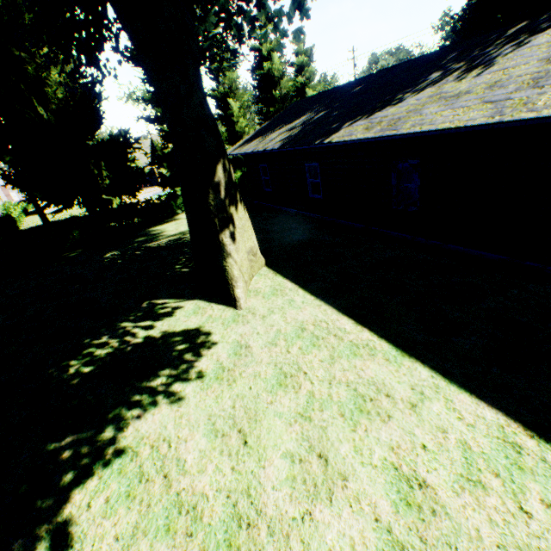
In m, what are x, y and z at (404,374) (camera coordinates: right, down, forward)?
(2.31, 1.79, 4.95)

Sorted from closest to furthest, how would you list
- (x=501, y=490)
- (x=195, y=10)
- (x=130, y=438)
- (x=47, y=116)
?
(x=501, y=490), (x=130, y=438), (x=195, y=10), (x=47, y=116)

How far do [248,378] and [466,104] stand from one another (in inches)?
313

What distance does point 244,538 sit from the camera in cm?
337

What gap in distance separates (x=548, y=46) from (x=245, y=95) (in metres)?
22.8

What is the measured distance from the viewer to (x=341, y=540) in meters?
3.18

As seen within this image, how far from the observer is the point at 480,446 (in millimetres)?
3736

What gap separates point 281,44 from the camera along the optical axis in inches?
504

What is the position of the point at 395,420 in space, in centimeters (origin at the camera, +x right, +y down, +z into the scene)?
(186, 225, 427)

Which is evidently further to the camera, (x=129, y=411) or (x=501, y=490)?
(x=129, y=411)

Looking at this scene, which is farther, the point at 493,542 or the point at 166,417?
the point at 166,417

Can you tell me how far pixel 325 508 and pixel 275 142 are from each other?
1371 cm

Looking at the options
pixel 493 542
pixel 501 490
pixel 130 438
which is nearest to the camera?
pixel 493 542

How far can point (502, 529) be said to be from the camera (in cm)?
301

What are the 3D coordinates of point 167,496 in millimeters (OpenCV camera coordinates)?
(-1550, 3169, 3953)

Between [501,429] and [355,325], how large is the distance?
3006 mm

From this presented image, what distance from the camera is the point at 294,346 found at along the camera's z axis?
242 inches

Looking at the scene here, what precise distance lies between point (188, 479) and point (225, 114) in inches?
1089

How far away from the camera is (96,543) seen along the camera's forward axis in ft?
11.9

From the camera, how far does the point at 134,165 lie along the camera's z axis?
26797mm

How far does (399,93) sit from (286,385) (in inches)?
405

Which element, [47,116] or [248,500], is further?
[47,116]

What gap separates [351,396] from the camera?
15.7 feet
